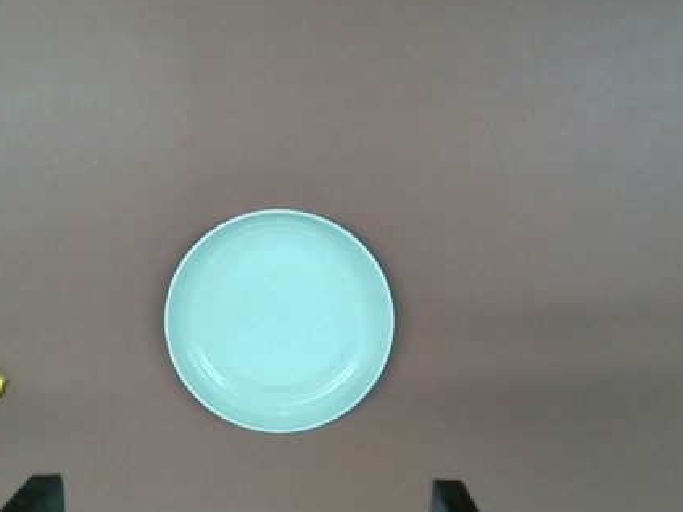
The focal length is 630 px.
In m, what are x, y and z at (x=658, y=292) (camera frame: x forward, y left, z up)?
(0.580, -0.283, -0.033)

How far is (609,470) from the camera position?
1.966 feet

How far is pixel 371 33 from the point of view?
0.534 m

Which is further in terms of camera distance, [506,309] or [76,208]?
[506,309]

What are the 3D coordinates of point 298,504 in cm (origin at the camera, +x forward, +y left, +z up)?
(58.5, 4.1, -23.6)

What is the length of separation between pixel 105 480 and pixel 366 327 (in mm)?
288

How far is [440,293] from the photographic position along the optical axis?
1.860 feet

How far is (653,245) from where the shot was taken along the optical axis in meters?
0.574

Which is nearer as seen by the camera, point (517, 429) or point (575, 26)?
point (575, 26)

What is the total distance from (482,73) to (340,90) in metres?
0.122

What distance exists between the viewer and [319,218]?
52.7 centimetres

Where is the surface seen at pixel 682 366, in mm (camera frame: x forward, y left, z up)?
(590, -310, -101)

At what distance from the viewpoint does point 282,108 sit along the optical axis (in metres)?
0.537

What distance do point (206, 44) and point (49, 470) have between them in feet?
1.377

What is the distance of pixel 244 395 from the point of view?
560 mm

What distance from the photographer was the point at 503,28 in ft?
1.774

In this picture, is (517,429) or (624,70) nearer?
(624,70)

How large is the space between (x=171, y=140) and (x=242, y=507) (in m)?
0.348

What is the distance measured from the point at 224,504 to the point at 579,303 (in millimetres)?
377

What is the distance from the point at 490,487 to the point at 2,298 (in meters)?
0.485

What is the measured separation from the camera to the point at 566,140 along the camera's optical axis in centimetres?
55.7
